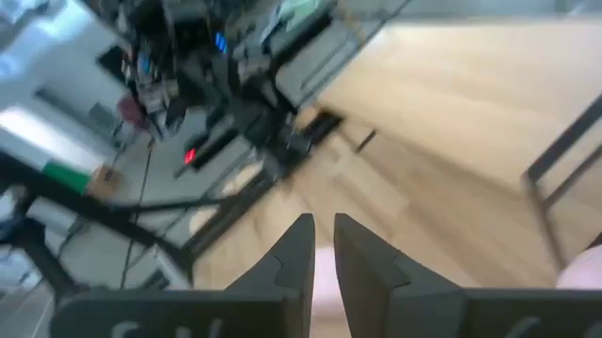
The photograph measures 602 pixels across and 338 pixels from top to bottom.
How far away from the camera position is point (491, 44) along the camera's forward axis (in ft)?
1.196

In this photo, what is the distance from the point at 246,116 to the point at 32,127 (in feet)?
18.824

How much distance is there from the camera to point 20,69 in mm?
4329

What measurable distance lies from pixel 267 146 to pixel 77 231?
20.335ft

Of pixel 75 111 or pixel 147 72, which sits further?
pixel 75 111

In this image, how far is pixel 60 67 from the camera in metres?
4.465

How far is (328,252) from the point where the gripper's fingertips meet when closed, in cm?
36.0

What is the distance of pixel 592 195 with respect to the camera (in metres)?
0.336

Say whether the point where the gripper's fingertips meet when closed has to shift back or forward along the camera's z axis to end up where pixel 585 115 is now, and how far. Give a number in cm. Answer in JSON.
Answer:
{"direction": "forward", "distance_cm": 13.8}

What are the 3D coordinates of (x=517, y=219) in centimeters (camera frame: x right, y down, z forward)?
(27.0, 5.9, 36.7)

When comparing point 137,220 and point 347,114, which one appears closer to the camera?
point 347,114

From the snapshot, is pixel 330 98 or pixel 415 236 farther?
pixel 330 98

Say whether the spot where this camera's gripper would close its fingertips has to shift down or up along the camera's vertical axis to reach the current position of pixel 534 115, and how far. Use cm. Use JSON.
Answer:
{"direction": "up", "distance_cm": 7.0}

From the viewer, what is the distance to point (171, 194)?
363.4 cm

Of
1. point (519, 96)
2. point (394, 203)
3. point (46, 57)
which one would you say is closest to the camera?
point (519, 96)

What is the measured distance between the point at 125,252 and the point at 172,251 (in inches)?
130.14

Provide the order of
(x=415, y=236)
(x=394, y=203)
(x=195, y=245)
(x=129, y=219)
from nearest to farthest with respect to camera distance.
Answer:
(x=415, y=236), (x=394, y=203), (x=129, y=219), (x=195, y=245)

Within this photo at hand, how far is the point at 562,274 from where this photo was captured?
0.277 metres

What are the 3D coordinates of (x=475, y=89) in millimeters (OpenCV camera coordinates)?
(201, -92, 339)

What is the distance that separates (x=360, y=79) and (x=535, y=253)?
0.340 meters

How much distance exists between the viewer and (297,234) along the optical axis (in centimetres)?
8.6

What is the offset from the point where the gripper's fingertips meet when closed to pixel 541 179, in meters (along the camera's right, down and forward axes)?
(0.182, -0.012, 0.128)

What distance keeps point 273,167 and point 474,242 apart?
0.475 m

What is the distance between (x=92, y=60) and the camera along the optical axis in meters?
4.534

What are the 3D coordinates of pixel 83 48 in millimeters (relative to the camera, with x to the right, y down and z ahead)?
(-3162, -1816, 4439)

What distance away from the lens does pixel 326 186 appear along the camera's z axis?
2.055 feet

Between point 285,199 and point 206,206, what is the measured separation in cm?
18.8
